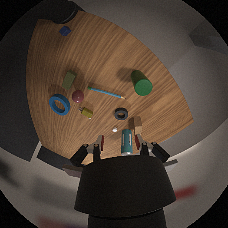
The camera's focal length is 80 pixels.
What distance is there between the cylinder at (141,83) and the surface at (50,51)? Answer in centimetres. It comes to 32.1 centimetres.
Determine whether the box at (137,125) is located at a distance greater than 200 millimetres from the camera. Yes.
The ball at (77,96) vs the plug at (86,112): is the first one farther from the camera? No.
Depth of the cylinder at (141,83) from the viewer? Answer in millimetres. Somewhere near 169 millimetres.
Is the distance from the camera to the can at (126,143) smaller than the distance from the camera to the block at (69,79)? No.
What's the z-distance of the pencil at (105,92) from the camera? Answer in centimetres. Its depth is about 27.9 centimetres.
